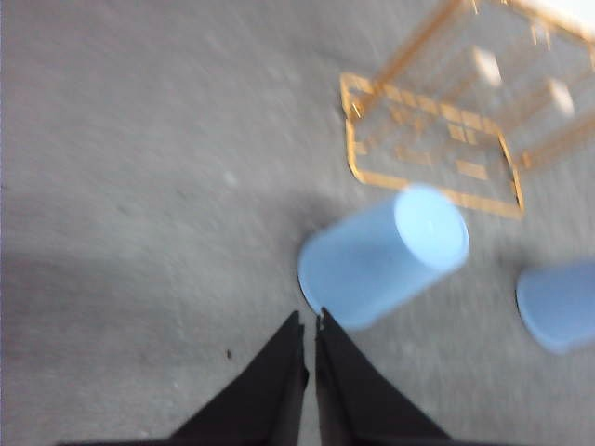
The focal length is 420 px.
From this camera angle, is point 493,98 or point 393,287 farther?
point 493,98

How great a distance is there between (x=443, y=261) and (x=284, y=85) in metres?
0.25

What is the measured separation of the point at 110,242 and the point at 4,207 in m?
0.07

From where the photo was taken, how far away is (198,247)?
12.11 inches

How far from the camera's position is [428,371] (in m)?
0.35

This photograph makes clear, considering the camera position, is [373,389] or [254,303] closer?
[373,389]

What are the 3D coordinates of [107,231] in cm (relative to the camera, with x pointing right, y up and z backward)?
(-13.6, -0.6, -28.5)

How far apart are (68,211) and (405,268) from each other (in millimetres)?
221

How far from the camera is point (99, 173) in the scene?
300mm

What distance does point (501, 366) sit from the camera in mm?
382

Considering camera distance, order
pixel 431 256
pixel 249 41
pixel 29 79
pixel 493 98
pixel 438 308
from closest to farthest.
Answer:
pixel 431 256, pixel 29 79, pixel 438 308, pixel 249 41, pixel 493 98

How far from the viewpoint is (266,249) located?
13.02 inches

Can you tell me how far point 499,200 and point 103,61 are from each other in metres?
0.42

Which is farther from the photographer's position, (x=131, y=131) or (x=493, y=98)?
(x=493, y=98)

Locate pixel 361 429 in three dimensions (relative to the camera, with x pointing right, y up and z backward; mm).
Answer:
(9, -35, -71)

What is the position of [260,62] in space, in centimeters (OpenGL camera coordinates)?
(-4.8, 15.7, -41.5)

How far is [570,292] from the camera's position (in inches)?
15.27

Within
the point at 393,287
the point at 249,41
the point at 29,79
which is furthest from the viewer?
the point at 249,41

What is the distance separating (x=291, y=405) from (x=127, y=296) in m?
0.22

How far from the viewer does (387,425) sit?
0.07m

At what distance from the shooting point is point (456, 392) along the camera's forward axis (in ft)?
1.15

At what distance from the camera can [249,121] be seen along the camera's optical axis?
1.239ft

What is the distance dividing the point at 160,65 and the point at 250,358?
9.97 inches
